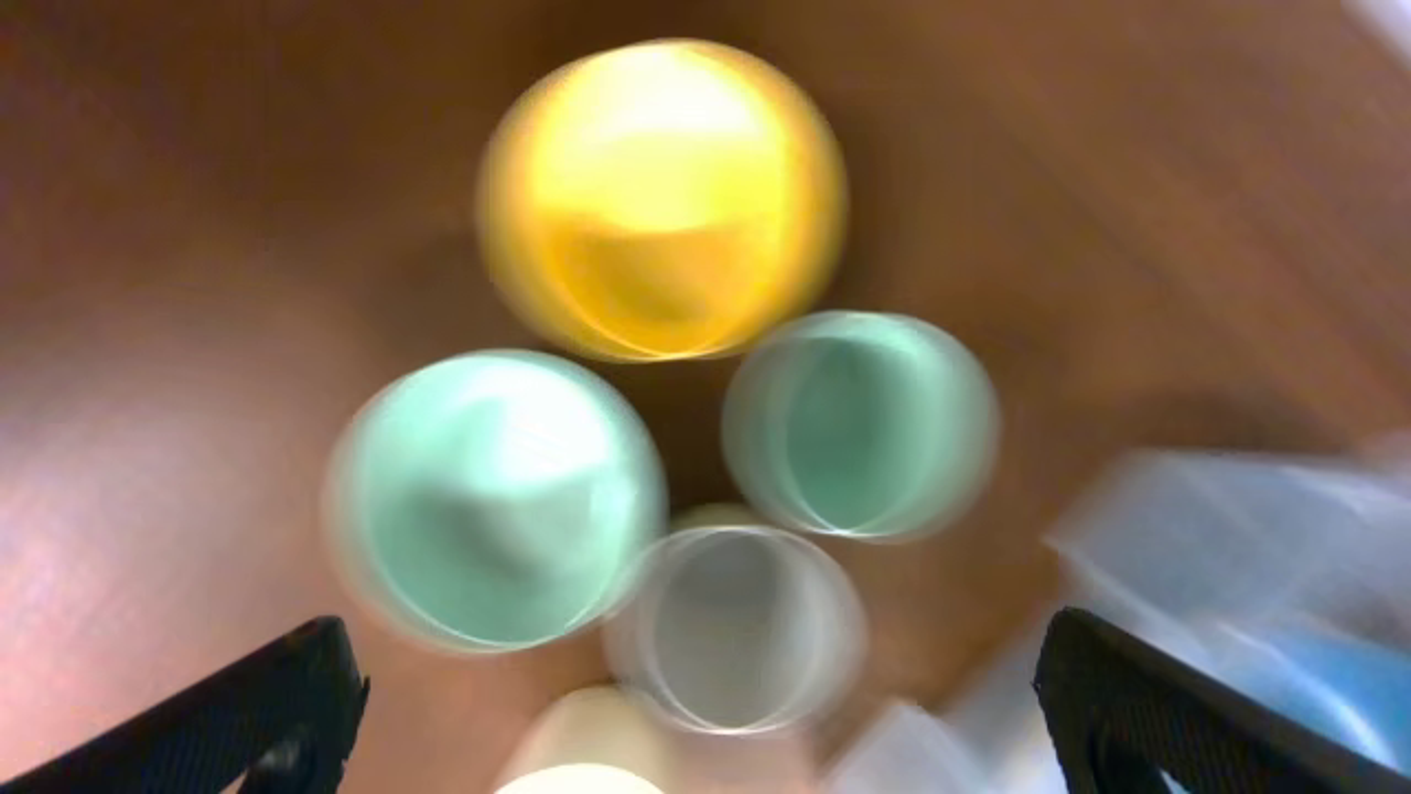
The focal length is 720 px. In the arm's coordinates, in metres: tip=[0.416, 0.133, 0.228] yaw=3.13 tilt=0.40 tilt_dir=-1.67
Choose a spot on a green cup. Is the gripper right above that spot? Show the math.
Green cup: at (497, 495)
Going straight down, the gripper lands at: (686, 443)
Offset right in the picture ≈ -0.088 m
Offset up in the picture ≈ -0.026 m
Picture right, in the arm's axes = (cos(yaw), sin(yaw)) = (cos(3.13), sin(3.13)) = (-1.000, 0.012)
Picture up, in the arm's axes = (-sin(yaw), cos(yaw)) = (-0.012, -1.000)
Move = offset right × picture right + offset up × picture up = -0.088 × (-1.000, 0.012) + (-0.026) × (-0.012, -1.000) = (0.088, 0.025) m
New position = tip + move = (0.416, 0.133) + (0.088, 0.025) = (0.504, 0.158) m
Length of the move = √(0.088² + 0.025²) = 0.091 m
Lined up (within 0.02 m)? 0.091 ≥ 0.02, so no
